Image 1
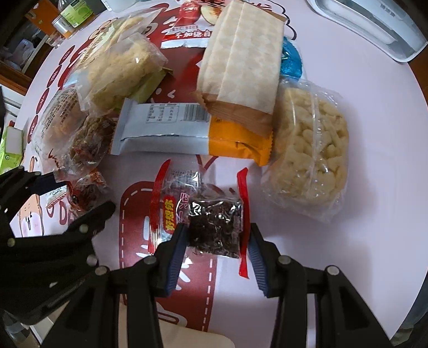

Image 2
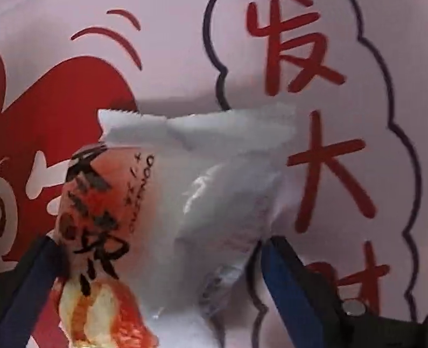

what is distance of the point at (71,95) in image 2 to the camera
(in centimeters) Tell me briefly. I'd estimate 15.1 centimeters.
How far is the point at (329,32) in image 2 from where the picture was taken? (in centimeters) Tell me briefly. Approximately 13.3 centimeters.
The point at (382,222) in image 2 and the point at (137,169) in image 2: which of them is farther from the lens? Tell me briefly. The point at (382,222) in image 2 is the more distant one.
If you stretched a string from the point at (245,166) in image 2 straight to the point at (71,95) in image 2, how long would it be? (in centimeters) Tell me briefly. It comes to 10.3 centimeters.
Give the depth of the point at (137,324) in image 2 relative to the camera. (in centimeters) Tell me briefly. Roughly 9.2 centimeters from the viewpoint.
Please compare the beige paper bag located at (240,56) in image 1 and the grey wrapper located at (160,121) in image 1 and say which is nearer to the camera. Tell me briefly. The beige paper bag sits closer.
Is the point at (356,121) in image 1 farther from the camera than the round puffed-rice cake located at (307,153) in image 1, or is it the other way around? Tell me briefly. The point at (356,121) in image 1, it's more distant.
